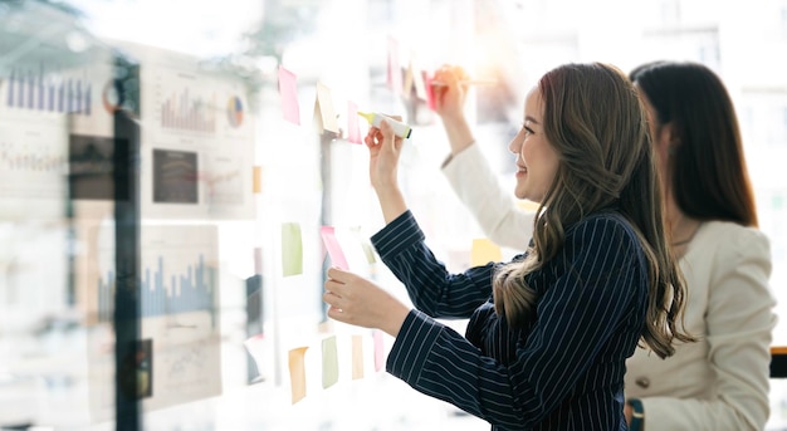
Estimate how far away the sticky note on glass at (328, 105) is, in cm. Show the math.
Endpoints: (320, 81), (330, 132)
True size: about 7.2 cm
Apparent size = sqrt((330 - 320)^2 + (132 - 81)^2) = 52 px
Focal length: about 740 px
Depth = focal length * true size / apparent size = 740 * 7.2 / 52 = 102.5 cm
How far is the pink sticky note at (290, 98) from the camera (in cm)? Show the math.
Endpoints: (286, 68), (291, 122)
True size: about 7.0 cm
Apparent size = sqrt((291 - 286)^2 + (122 - 68)^2) = 54 px
Depth = focal length * true size / apparent size = 740 * 7.0 / 54 = 95.9 cm
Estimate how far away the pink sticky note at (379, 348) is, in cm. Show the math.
Endpoints: (377, 330), (379, 371)
True size: about 6.7 cm
Apparent size = sqrt((379 - 377)^2 + (371 - 330)^2) = 41 px
Depth = focal length * true size / apparent size = 740 * 6.7 / 41 = 120.9 cm
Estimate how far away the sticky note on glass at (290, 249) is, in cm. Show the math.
Endpoints: (291, 222), (293, 276)
True size: about 7.0 cm
Apparent size = sqrt((293 - 291)^2 + (276 - 222)^2) = 54 px
Depth = focal length * true size / apparent size = 740 * 7.0 / 54 = 95.9 cm
